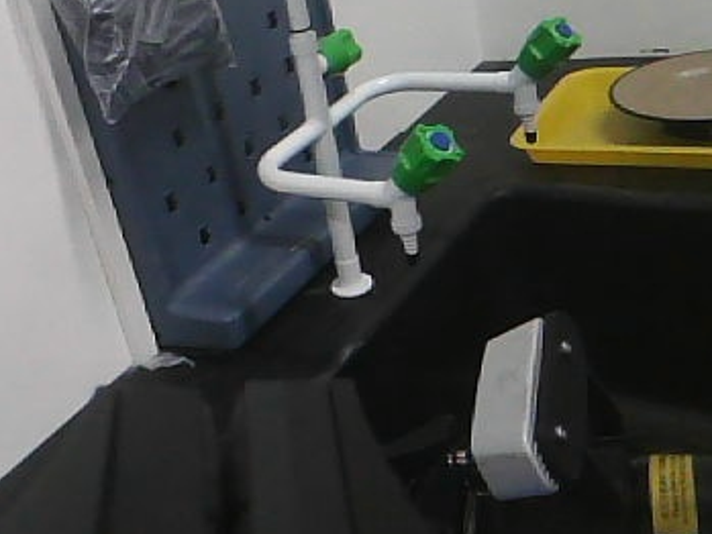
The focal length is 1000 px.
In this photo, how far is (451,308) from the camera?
1.12 meters

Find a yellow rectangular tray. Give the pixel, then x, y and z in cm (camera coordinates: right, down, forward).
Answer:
[572,141], at (25.5, -15.1, 124.3)

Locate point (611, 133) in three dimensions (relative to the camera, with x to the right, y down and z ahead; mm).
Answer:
(298, -160, 1241)

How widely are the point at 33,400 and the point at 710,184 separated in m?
0.72

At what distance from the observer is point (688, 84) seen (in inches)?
50.37

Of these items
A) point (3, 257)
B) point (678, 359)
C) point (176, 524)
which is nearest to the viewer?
point (176, 524)

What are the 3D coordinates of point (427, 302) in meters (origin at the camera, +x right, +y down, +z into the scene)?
(0.073, 0.037, 1.072)

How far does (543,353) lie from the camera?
40.1 cm

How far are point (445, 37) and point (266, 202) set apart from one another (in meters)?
0.52

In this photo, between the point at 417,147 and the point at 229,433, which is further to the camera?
the point at 417,147

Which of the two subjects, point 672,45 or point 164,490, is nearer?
point 164,490

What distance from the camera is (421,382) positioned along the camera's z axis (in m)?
1.07

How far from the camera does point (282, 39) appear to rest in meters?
1.12

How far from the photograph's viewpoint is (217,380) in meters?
0.96

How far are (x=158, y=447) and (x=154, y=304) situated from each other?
90.7cm

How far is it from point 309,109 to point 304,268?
0.18m

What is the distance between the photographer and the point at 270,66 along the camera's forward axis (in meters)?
1.10

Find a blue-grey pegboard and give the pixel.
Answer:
(207,68)

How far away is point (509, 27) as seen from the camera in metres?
1.56
